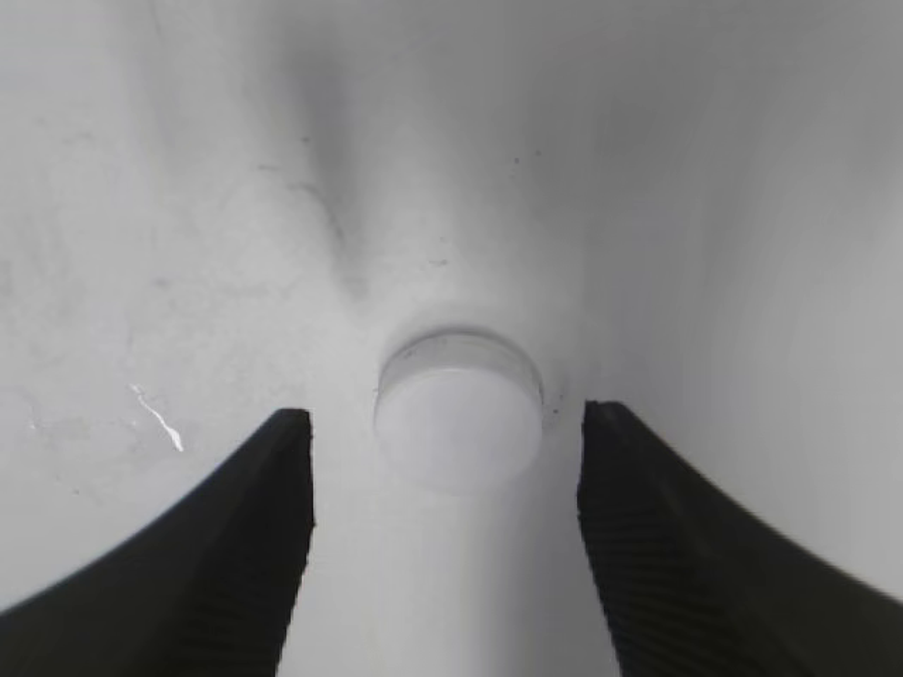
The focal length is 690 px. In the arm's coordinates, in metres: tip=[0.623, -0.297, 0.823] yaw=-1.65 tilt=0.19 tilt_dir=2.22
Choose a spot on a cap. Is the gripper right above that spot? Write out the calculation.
Cap: pixel (459, 411)
Spot straight below the gripper: (467, 347)
Offset right in the image ≈ -0.002 m
Offset up in the image ≈ -0.015 m
Image right, in the arm's axes = (cos(yaw), sin(yaw)) = (cos(-1.65), sin(-1.65)) = (-0.079, -0.997)
Image up, in the arm's axes = (-sin(yaw), cos(yaw)) = (0.997, -0.079)
Move = offset right × image right + offset up × image up = -0.002 × (-0.079, -0.997) + (-0.015) × (0.997, -0.079) = (-0.015, 0.003) m
New position = tip + move = (0.623, -0.297) + (-0.015, 0.003) = (0.608, -0.294) m
Length of the move = √((-0.015)² + 0.003²) = 0.015 m
Lined up (within 0.02 m)? 0.015 < 0.02, so yes
